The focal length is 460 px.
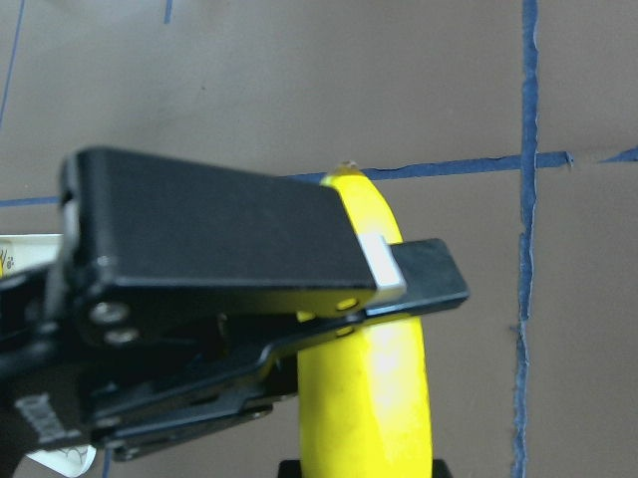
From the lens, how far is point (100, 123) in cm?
58.7

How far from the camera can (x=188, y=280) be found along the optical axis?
0.246ft

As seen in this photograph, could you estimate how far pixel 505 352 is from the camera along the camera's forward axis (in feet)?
0.960

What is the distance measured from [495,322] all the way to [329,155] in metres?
0.186

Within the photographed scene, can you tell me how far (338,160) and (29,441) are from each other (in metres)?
0.308

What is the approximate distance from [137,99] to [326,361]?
52.5cm

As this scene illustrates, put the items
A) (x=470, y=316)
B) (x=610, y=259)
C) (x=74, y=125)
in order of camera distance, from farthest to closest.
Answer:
(x=74, y=125) → (x=470, y=316) → (x=610, y=259)

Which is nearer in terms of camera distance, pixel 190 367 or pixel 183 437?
pixel 190 367

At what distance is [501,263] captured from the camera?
302mm

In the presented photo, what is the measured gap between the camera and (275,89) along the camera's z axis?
0.433m

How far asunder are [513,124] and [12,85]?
78.5 centimetres

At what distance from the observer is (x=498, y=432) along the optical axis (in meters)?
0.287

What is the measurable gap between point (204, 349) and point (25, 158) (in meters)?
0.725

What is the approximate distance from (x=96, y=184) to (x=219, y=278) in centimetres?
2.5

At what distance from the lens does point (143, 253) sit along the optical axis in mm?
73

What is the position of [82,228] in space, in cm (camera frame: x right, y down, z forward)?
(-3.8, -0.1, 7.3)

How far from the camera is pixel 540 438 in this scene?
275mm

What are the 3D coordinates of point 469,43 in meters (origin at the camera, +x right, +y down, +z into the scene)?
(0.109, -0.142, 0.337)

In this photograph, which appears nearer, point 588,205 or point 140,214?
point 140,214

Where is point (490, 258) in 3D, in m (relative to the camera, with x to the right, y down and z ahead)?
(0.113, 0.014, 0.306)

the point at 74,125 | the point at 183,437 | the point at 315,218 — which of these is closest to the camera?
the point at 315,218

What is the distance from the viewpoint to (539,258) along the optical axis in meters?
0.290

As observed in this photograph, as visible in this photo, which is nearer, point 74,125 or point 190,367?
point 190,367
